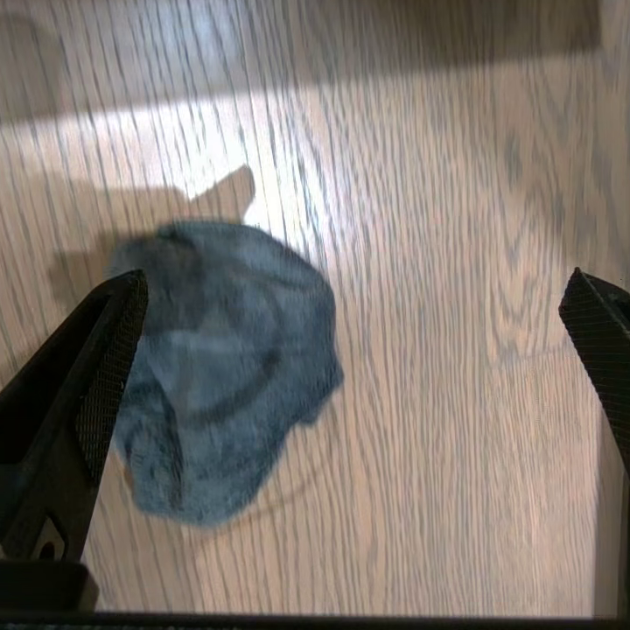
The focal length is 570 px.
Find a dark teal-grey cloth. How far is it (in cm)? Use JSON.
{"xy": [236, 374], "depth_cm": 25.4}
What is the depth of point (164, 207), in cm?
28.7
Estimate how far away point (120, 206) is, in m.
0.280
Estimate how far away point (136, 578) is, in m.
0.329
